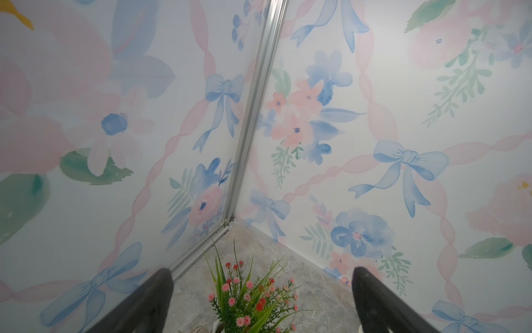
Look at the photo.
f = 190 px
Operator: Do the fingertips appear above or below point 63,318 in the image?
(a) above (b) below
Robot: (a) above
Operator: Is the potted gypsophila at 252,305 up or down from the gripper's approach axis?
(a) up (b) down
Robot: (b) down
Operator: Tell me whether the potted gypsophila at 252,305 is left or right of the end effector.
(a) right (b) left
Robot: (b) left
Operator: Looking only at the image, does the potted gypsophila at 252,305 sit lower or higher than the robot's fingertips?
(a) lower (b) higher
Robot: (a) lower
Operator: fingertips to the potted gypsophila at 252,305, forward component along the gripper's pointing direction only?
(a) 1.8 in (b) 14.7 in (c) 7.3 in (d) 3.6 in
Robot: (d) 3.6 in
